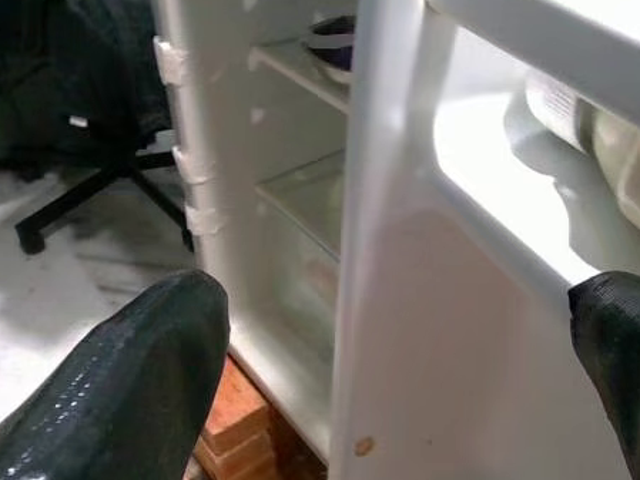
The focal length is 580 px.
Query: Is the spot at pixel (89, 396) more in the foreground than the spot at pixel (396, 201)?
Result: Yep
Query: Next, the distance between the spot at pixel (255, 124) and the spot at pixel (260, 257). Answer in cm. A rough figure will do. Spell it out.
Result: Twenty centimetres
Query: what is distance of the spot at pixel (255, 124) to the camera
Answer in cm. A rough figure will do. Spell it out.
Result: Sixty-nine centimetres
Query: Find out if the spot at pixel (207, 151) is farther than 110 centimetres from the camera
Result: Nope
Query: Quick one: the spot at pixel (253, 37) or the spot at pixel (260, 257), which is farther out from the camera?
Result: The spot at pixel (260, 257)
Query: Give me the range from the camera to the spot at pixel (90, 111). Answer in cm. A rough figure will do. Spell it out.
Result: Ninety-eight centimetres
Query: The spot at pixel (90, 111) and the spot at pixel (396, 201): distance, in cm? A rough figure will do. Spell it out.
Result: Ninety-two centimetres
